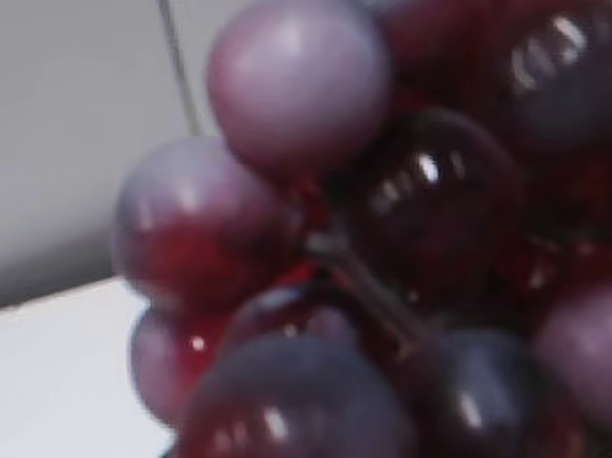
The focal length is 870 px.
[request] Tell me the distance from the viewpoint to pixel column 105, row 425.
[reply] roughly 0.462 metres
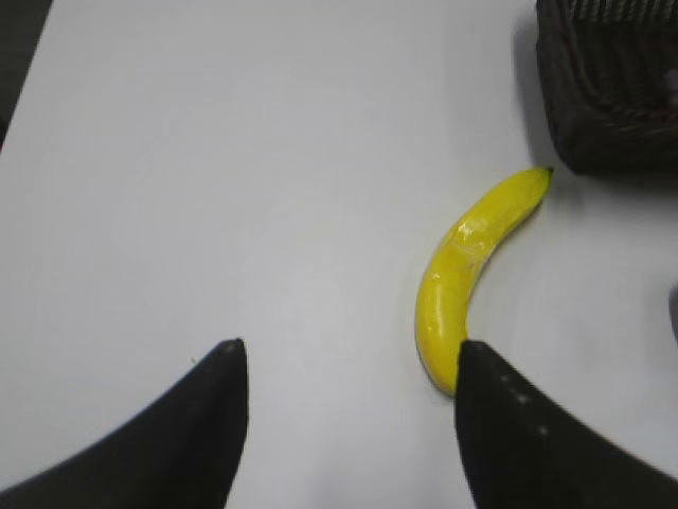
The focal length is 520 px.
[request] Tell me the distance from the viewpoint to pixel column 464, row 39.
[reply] roughly 0.488 metres
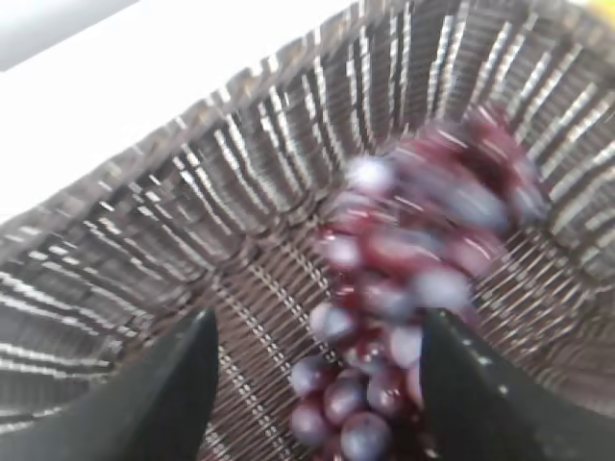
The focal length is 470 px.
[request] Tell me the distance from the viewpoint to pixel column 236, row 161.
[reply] roughly 0.255 metres
